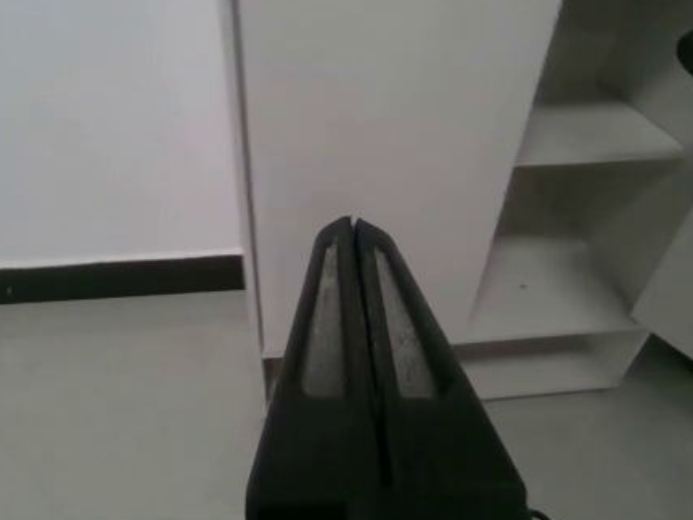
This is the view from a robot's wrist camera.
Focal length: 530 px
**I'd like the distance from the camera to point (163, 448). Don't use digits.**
twenty-four inches

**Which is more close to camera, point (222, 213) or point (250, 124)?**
point (250, 124)

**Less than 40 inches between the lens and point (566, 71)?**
yes

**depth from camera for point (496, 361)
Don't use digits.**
twenty-nine inches

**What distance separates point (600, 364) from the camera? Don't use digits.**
thirty inches

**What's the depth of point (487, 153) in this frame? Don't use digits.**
eighteen inches

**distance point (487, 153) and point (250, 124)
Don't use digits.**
eight inches

